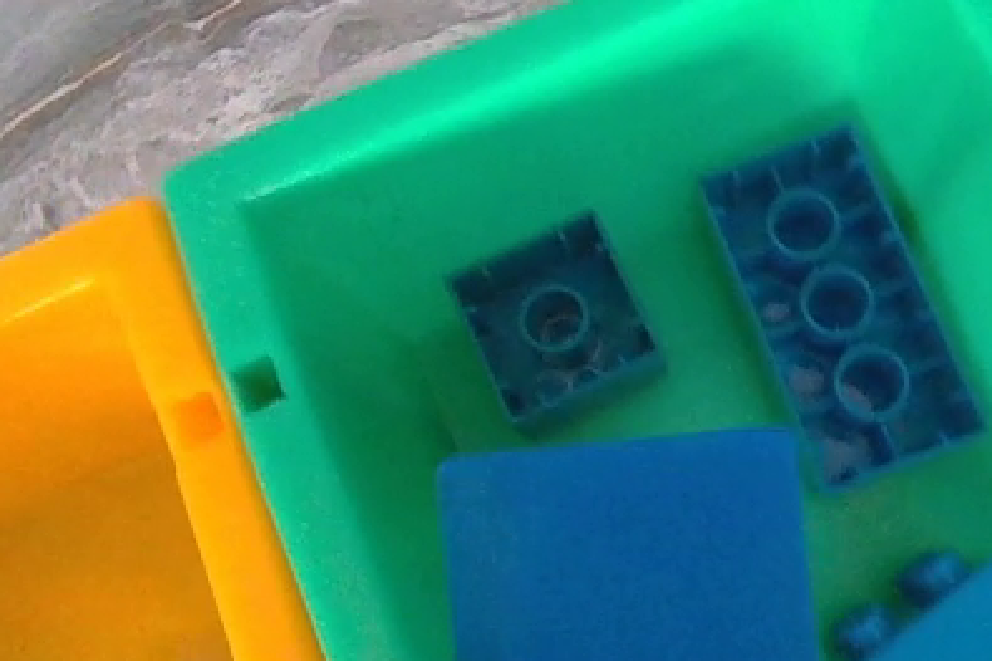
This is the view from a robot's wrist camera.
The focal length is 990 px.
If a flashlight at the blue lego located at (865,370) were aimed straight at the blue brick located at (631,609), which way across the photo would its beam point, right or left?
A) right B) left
B)
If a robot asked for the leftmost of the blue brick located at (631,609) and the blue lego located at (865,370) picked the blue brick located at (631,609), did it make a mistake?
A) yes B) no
B)
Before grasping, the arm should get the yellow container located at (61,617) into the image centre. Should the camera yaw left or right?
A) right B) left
B)
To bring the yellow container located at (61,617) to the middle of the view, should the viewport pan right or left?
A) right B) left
B)
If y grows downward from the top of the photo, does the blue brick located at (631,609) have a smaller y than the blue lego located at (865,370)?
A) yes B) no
B)
